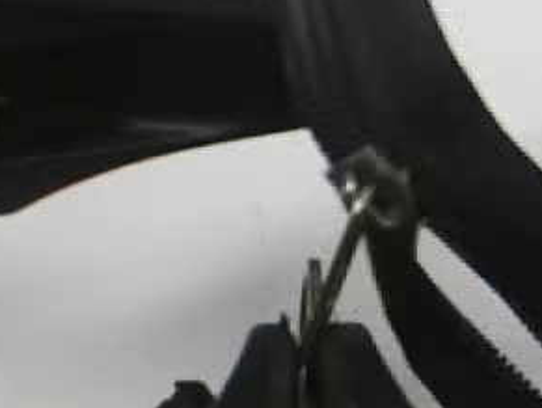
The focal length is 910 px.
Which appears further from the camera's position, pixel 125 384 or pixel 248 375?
pixel 125 384

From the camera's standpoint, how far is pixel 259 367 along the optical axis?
10.4 cm

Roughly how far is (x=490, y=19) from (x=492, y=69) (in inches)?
1.28

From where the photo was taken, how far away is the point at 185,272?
388 millimetres

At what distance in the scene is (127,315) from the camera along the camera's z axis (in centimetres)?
38.3

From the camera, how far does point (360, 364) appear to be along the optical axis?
0.344 ft

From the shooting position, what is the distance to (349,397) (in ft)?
0.317

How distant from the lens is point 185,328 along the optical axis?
370 mm

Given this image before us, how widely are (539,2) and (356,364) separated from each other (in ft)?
1.182

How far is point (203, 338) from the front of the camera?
1.198 ft

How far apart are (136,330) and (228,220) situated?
6.1cm

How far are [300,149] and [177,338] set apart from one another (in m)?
0.104

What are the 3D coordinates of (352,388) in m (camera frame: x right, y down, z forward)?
(0.009, 0.020, 0.099)

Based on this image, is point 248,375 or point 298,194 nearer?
point 248,375

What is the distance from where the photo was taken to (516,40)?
16.37 inches

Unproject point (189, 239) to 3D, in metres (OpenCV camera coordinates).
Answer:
(-0.036, 0.015, 0.399)

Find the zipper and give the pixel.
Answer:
(373, 194)
